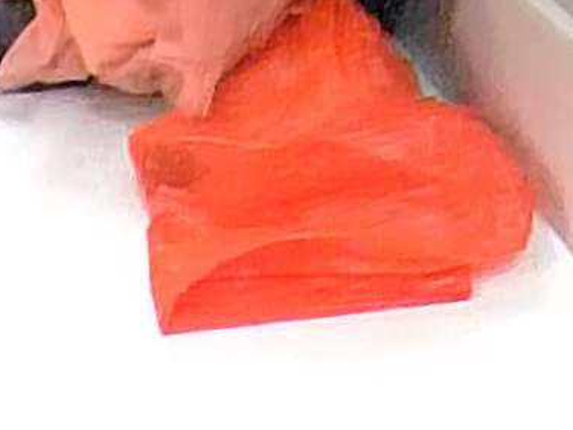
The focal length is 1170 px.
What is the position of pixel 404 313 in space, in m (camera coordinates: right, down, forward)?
(0.070, 0.058, 0.697)

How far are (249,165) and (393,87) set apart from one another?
3.85 inches

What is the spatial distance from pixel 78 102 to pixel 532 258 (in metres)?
0.35

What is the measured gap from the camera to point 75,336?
964 millimetres

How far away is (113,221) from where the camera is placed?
35.07 inches

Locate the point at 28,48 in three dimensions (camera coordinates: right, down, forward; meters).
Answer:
(-0.179, -0.116, 0.816)

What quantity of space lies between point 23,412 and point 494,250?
520 millimetres

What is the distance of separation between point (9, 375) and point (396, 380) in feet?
1.44

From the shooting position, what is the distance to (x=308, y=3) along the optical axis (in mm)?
708

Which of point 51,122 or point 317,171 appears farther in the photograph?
point 51,122

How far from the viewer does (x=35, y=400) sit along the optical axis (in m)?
1.02

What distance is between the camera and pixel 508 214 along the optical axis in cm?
68.3

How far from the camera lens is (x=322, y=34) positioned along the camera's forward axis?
27.20 inches

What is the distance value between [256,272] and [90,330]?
0.31 meters

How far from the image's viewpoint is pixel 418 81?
0.69 metres

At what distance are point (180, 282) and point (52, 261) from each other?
28.9 cm

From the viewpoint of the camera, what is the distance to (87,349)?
964 mm

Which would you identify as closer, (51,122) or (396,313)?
(396,313)

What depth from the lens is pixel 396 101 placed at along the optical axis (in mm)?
686

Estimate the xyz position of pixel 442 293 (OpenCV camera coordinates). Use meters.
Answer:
(0.092, 0.046, 0.691)

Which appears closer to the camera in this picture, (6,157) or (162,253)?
(162,253)
